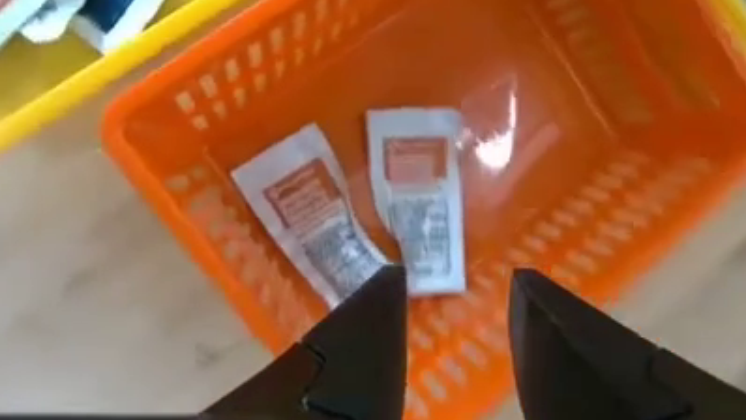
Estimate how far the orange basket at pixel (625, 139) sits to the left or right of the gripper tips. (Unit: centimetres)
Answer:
7.0 centimetres to the right
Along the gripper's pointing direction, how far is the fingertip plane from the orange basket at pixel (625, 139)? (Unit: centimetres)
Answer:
12.0 centimetres
